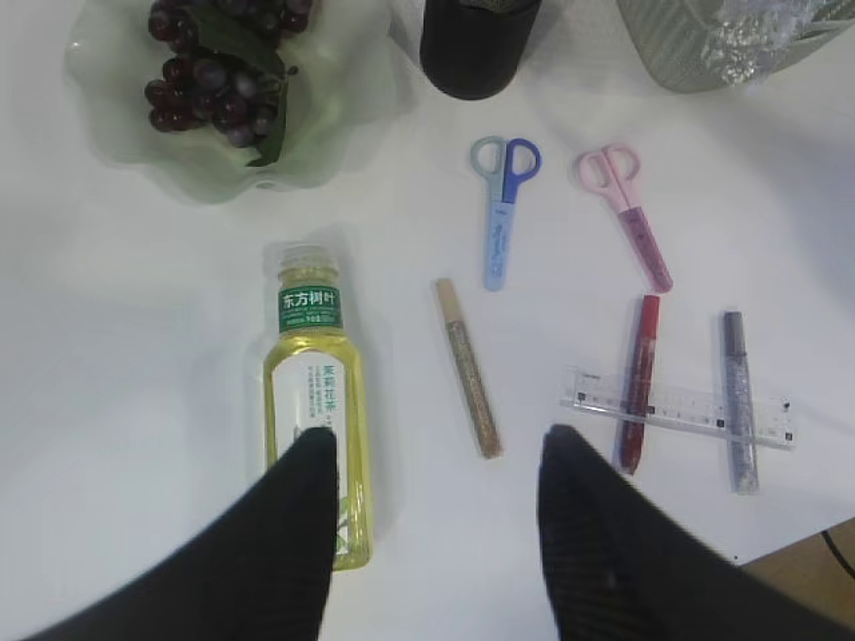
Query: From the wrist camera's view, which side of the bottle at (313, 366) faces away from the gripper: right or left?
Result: left
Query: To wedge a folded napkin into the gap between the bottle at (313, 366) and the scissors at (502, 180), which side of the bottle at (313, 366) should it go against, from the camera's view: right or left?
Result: right
